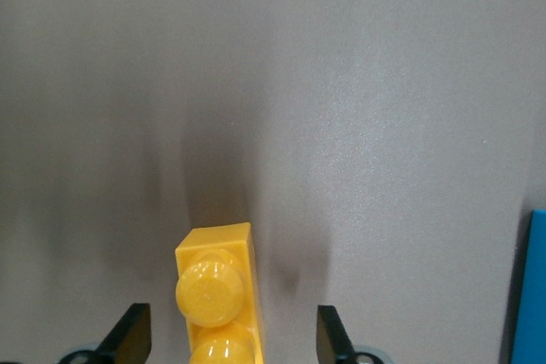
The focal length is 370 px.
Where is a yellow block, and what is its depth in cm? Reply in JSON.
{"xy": [217, 287], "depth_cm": 13.5}
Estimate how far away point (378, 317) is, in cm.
19.2
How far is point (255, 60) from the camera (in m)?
0.178
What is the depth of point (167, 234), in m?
0.188
